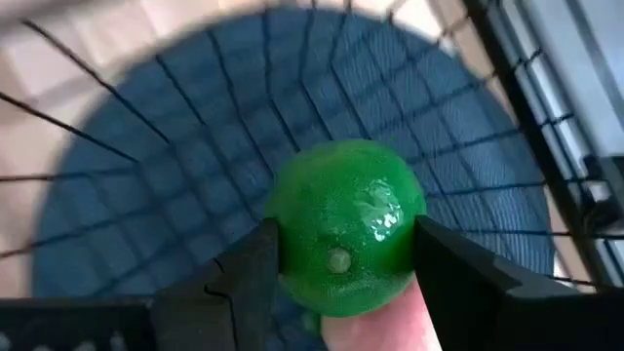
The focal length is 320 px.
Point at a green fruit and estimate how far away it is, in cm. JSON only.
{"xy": [347, 200], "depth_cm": 9.0}
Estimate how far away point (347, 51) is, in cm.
23.4
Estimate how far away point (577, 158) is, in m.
0.276
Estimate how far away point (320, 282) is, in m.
0.091
